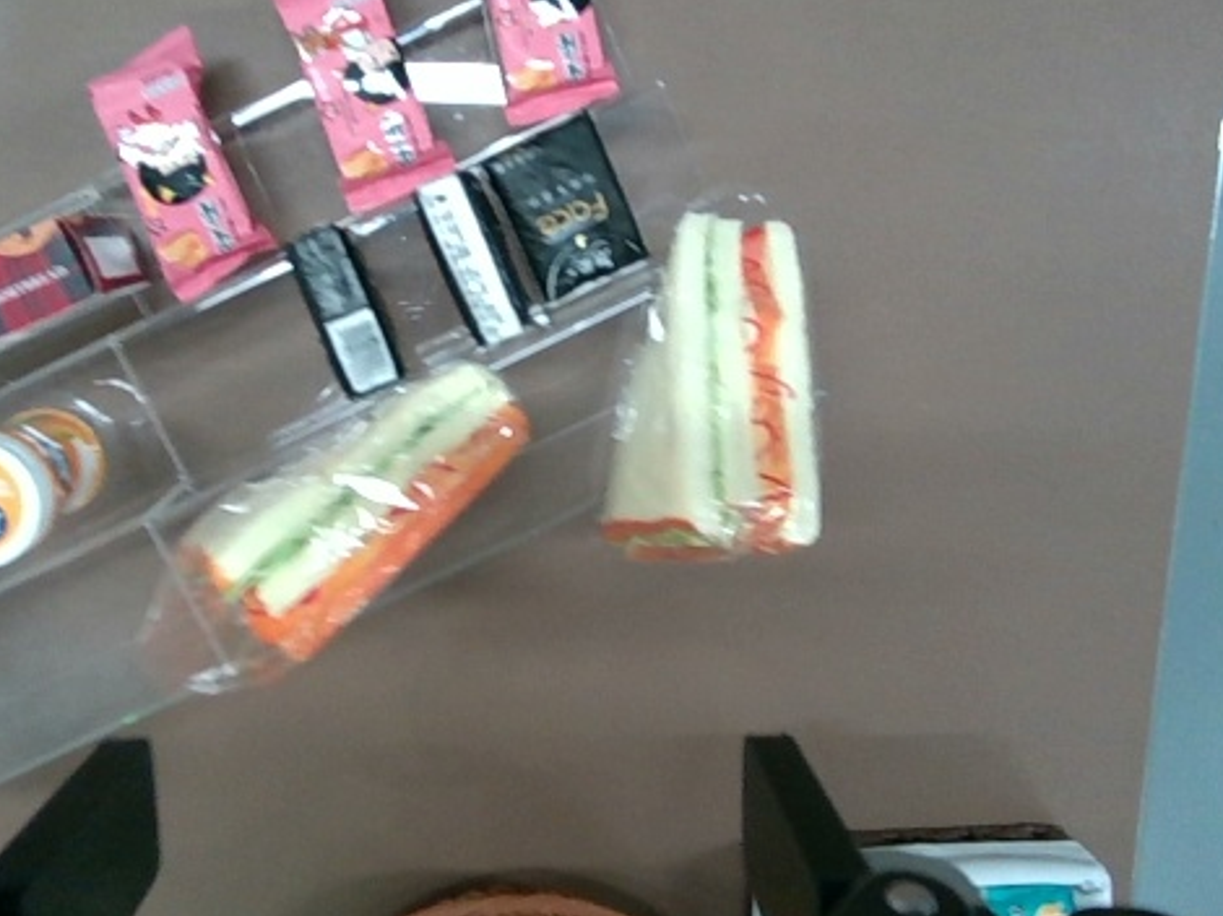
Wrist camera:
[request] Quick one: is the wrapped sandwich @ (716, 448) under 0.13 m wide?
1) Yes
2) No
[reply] 1
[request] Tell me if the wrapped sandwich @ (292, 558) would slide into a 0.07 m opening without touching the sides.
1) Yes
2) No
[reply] 1
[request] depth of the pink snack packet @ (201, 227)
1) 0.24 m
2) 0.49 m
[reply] 2
